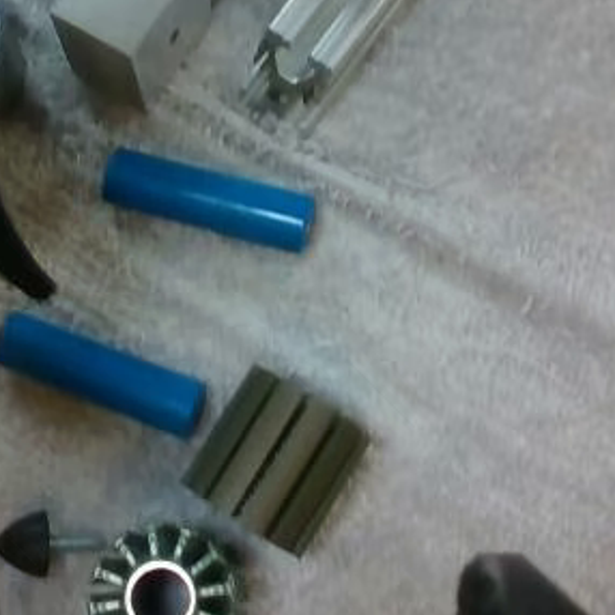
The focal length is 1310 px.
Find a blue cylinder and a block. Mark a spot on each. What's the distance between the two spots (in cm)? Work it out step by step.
Blue cylinder: pixel (82, 366), depth ≈ 39.0 cm
Block: pixel (134, 11), depth ≈ 38.5 cm
Offset across the image ≈ 10.6 cm
Depth offset = 39.0 − 38.5 = 0.5 cm
Straight-line distance = √(offset across the image² + depth offset²) = √(10.6² + 0.5²) = 10.6 cm
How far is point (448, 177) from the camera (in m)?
0.40
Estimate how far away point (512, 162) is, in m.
0.40
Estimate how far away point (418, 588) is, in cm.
37.7
